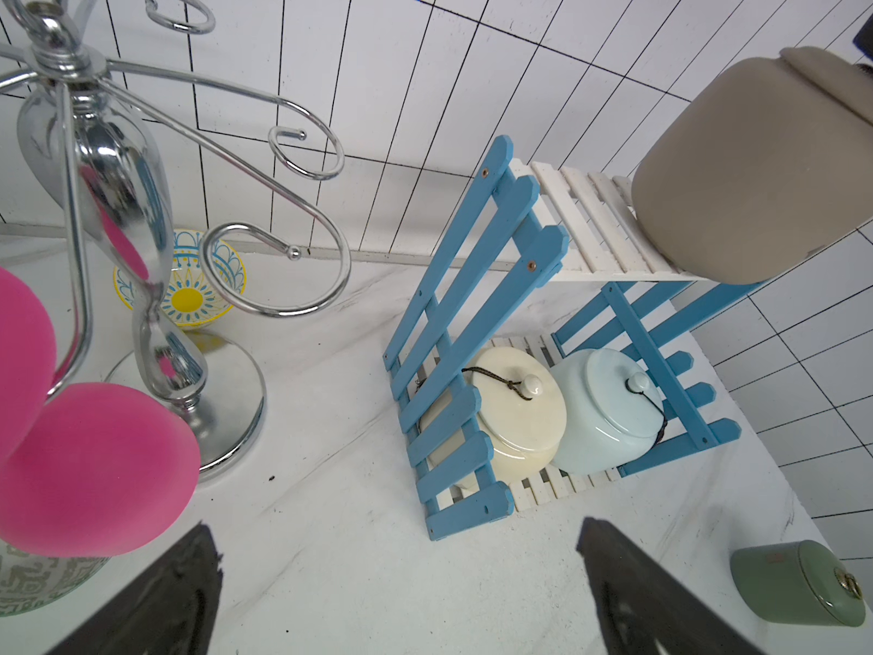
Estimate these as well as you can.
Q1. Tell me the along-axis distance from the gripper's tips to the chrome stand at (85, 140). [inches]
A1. 3.9

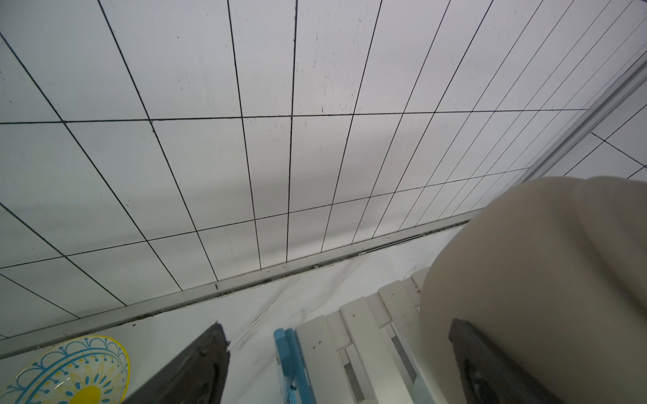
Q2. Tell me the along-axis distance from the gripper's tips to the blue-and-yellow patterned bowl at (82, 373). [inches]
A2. 4.1

